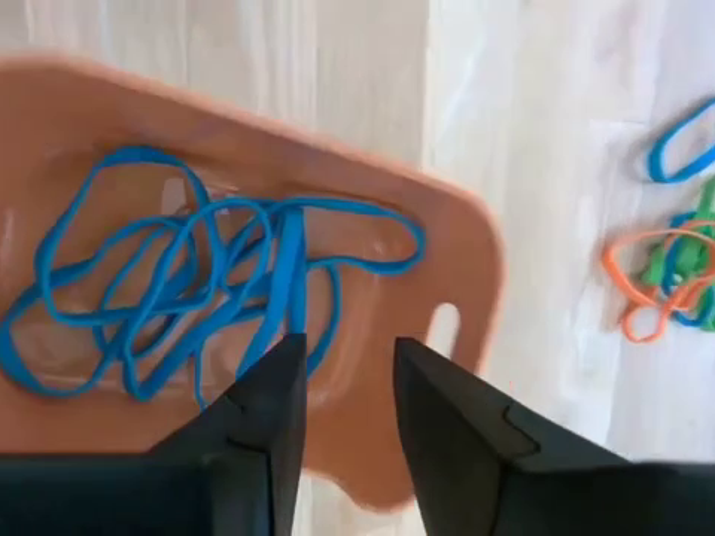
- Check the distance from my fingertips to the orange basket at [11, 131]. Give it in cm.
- 11.4cm
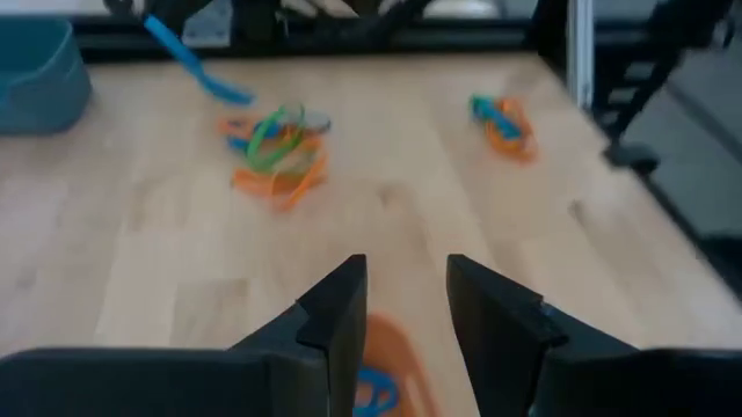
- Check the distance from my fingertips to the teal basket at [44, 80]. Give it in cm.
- 36.5cm
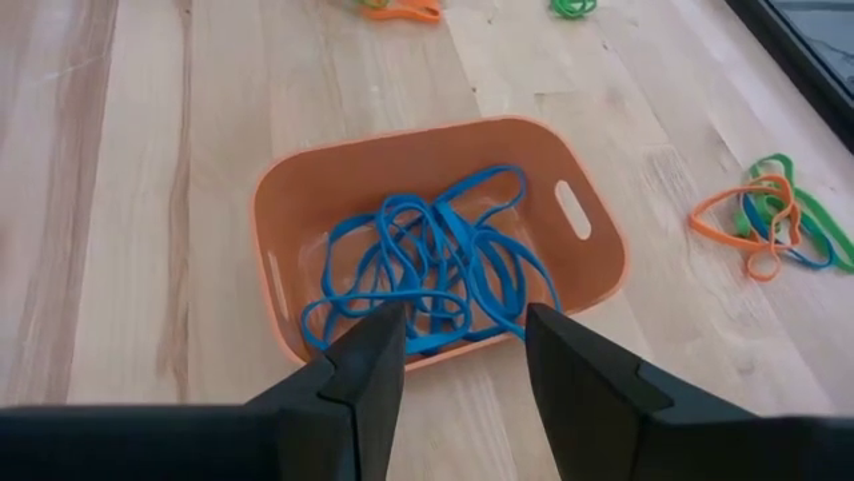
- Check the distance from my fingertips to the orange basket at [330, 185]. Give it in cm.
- 12.7cm
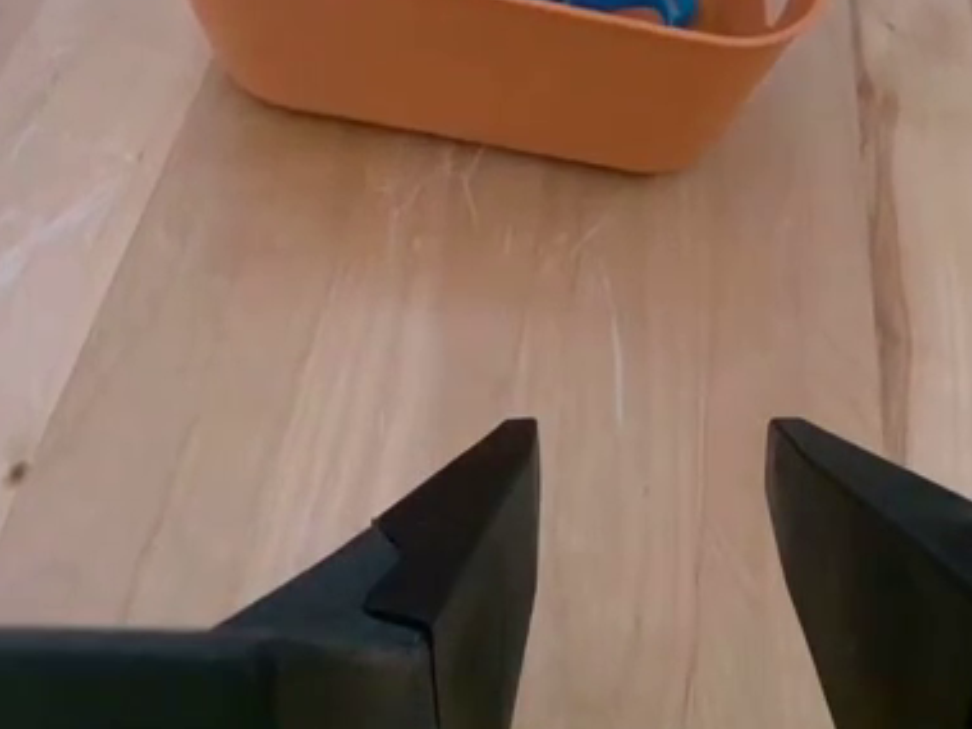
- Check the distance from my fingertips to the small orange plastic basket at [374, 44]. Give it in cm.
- 12.1cm
